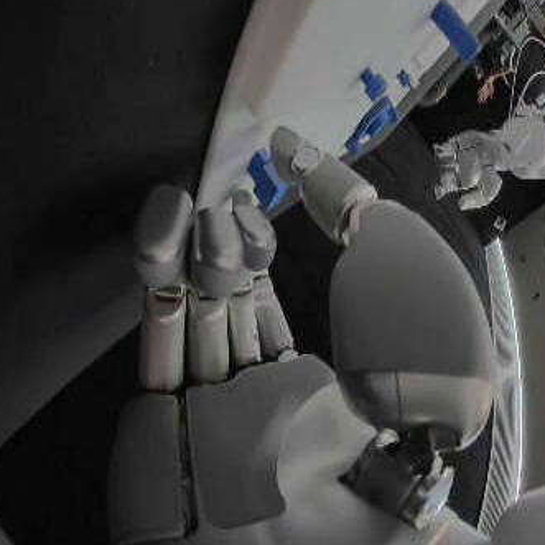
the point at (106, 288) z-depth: 13 centimeters
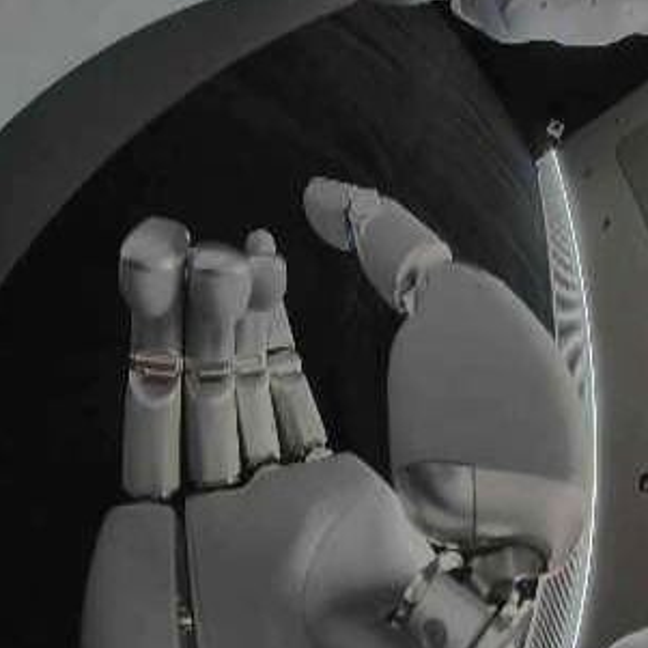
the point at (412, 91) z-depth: 123 centimeters
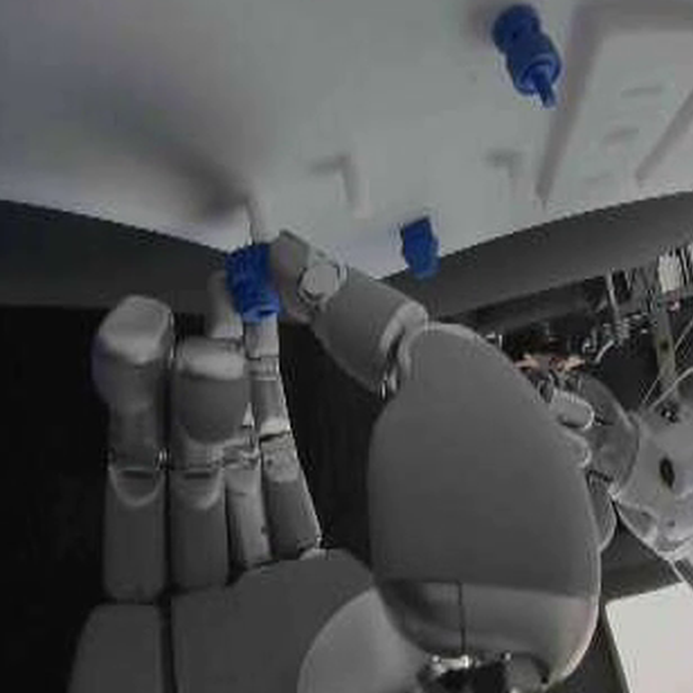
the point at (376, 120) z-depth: 9 centimeters
